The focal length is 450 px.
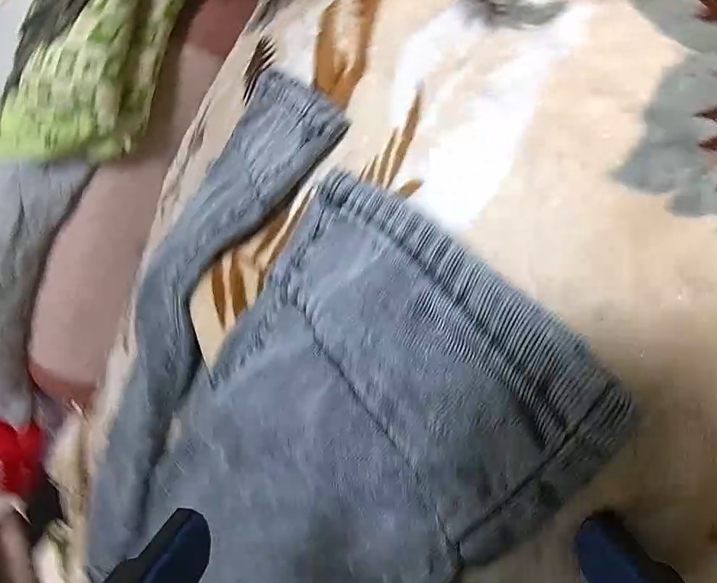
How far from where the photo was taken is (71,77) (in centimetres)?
45.2

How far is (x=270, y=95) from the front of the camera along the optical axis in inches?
13.34

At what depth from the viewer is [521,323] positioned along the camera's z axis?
0.11 metres

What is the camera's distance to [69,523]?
2.361ft

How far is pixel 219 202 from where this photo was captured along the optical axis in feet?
0.93

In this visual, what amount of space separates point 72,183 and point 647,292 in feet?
2.41

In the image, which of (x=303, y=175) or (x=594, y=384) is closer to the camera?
(x=594, y=384)

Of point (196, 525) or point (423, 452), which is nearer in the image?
point (196, 525)

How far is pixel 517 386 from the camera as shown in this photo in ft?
0.36

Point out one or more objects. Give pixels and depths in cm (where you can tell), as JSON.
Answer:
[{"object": "green patterned cloth", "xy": [93, 30]}, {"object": "blanket", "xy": [637, 233], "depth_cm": 10.0}]

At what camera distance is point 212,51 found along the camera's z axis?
22.30 inches

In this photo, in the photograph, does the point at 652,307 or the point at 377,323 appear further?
the point at 377,323

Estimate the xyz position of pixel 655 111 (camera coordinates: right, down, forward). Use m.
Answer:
(0.083, -0.058, 0.102)

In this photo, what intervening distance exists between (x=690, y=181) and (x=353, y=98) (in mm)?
194

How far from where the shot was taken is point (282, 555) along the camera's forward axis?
0.523 feet

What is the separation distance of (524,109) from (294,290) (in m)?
0.12

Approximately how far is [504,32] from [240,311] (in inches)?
7.56

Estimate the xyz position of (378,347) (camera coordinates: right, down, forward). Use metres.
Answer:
(0.007, 0.019, 0.149)
